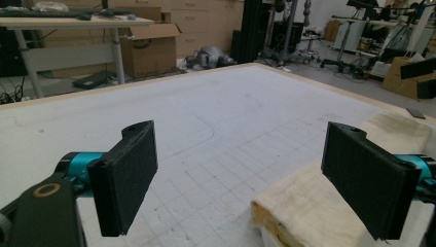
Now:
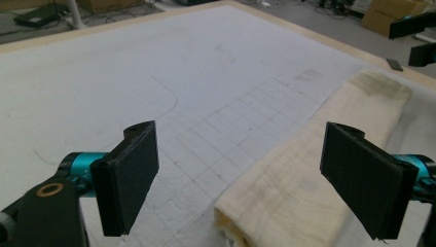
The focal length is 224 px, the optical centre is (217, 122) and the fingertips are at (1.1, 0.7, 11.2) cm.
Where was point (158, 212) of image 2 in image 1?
[201, 212]
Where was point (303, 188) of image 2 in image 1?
[330, 199]
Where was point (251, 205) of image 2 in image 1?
[283, 204]
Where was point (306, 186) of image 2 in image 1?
[333, 198]
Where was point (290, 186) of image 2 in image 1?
[318, 197]
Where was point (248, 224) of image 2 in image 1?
[281, 214]
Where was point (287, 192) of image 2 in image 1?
[315, 201]
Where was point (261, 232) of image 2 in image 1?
[293, 223]
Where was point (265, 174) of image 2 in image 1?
[294, 184]
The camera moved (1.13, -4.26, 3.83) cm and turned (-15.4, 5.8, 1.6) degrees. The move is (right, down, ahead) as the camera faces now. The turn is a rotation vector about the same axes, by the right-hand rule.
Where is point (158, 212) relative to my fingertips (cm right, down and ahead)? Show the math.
Same point in image 1: (201, 212)
Lens distortion: small
Without the rotation = (201, 212) rotated by (15.4, -5.8, -1.6) degrees = (181, 149)
Parallax in y = 149 − 212 = -63 px
Pixels from centre = 149 − 122 = 27 px
Depth = (focal length × move down − pixels from centre × move ahead) / parallax = (224 × (-4.26) − 27 × 3.83) / (-63) = (-954.24 − 103.41) / (-63) = -1057.65 / (-63) = 16.8 cm
Right of the camera = (x − centre x) × depth / focal length = (158 − 217) × 16.8 / 224 = -4.4 cm
Down from the camera = (y − centre y) × depth / focal length = (212 − 122) × 16.8 / 224 = 6.8 cm
Offset = (right, down, depth) − fingertips = (-4.4, 6.8, 16.8) − (1.1, 0.7, 11.2) = (-5.5, 6.1, 5.6) cm
Between the fingers? no
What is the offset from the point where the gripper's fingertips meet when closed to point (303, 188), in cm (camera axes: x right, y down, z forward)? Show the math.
Same point in image 1: (330, 199)
Lens distortion: small
Without the rotation = (330, 199) rotated by (15.4, -5.8, -1.6) degrees = (299, 132)
Parallax in y = 132 − 188 = -56 px
Pixels from centre = 132 − 122 = 10 px
Depth = (focal length × move down − pixels from centre × move ahead) / parallax = (224 × (-4.26) − 10 × 3.83) / (-56) = (-954.24 − 38.3) / (-56) = -992.54 / (-56) = 17.7 cm
Right of the camera = (x − centre x) × depth / focal length = (303 − 217) × 17.7 / 224 = 6.8 cm
Down from the camera = (y − centre y) × depth / focal length = (188 − 122) × 17.7 / 224 = 5.2 cm
Offset = (right, down, depth) − fingertips = (6.8, 5.2, 17.7) − (1.1, 0.7, 11.2) = (5.7, 4.5, 6.5) cm
Between the fingers? no
